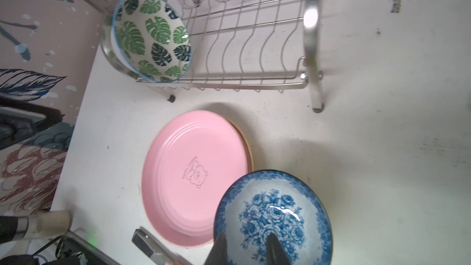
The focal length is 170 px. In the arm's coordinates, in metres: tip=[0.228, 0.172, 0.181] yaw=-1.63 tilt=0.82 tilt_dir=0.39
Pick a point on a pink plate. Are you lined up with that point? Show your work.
Pink plate: pixel (196, 160)
Where the gripper would land if lowered vertically: (288, 214)
Offset right in the image: about -0.158 m
Offset up in the image: about 0.073 m
Image right, in the arm's axes = (cos(yaw), sin(yaw)) = (cos(-1.63), sin(-1.63)) = (-0.059, -0.998)
Image up, in the arm's axes = (-sin(yaw), cos(yaw)) = (0.998, -0.059)
Move = offset right * image right + offset up * image up = -0.158 * (-0.059, -0.998) + 0.073 * (0.998, -0.059) = (0.082, 0.153) m
New position = tip + move = (0.228, 0.172) + (0.082, 0.153) = (0.310, 0.325) m
Distance to move = sqrt(0.082^2 + 0.153^2) = 0.174 m
Lined up (within 0.02 m)? 0.174 >= 0.02, so no
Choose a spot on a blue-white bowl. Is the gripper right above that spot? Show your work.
Blue-white bowl: pixel (269, 203)
Where the gripper would land if lowered vertically: (288, 214)
Offset right in the image: about -0.022 m
Offset up in the image: about 0.011 m
Image right, in the arm's axes = (cos(yaw), sin(yaw)) = (cos(-1.63), sin(-1.63)) = (-0.059, -0.998)
Image up, in the arm's axes = (-sin(yaw), cos(yaw)) = (0.998, -0.059)
Move = offset right * image right + offset up * image up = -0.022 * (-0.059, -0.998) + 0.011 * (0.998, -0.059) = (0.012, 0.021) m
New position = tip + move = (0.228, 0.172) + (0.012, 0.021) = (0.240, 0.193) m
Distance to move = sqrt(0.012^2 + 0.021^2) = 0.024 m
Lined up (within 0.02 m)? 0.024 >= 0.02, so no
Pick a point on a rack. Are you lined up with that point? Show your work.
Rack: pixel (251, 52)
Where the gripper would land if lowered vertically: (288, 214)
Offset right in the image: about -0.059 m
Offset up in the image: about 0.260 m
Image right, in the arm's axes = (cos(yaw), sin(yaw)) = (cos(-1.63), sin(-1.63)) = (-0.059, -0.998)
Image up, in the arm's axes = (-sin(yaw), cos(yaw)) = (0.998, -0.059)
Move = offset right * image right + offset up * image up = -0.059 * (-0.059, -0.998) + 0.260 * (0.998, -0.059) = (0.263, 0.044) m
New position = tip + move = (0.228, 0.172) + (0.263, 0.044) = (0.491, 0.216) m
Distance to move = sqrt(0.263^2 + 0.044^2) = 0.267 m
Lined up (within 0.02 m)? 0.267 >= 0.02, so no
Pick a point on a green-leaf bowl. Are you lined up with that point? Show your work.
Green-leaf bowl: pixel (150, 30)
Where the gripper would land if lowered vertically: (288, 214)
Offset right in the image: about -0.213 m
Offset up in the image: about 0.281 m
Image right, in the arm's axes = (cos(yaw), sin(yaw)) = (cos(-1.63), sin(-1.63)) = (-0.059, -0.998)
Image up, in the arm's axes = (-sin(yaw), cos(yaw)) = (0.998, -0.059)
Move = offset right * image right + offset up * image up = -0.213 * (-0.059, -0.998) + 0.281 * (0.998, -0.059) = (0.293, 0.196) m
New position = tip + move = (0.228, 0.172) + (0.293, 0.196) = (0.521, 0.368) m
Distance to move = sqrt(0.293^2 + 0.196^2) = 0.353 m
Lined up (within 0.02 m)? 0.353 >= 0.02, so no
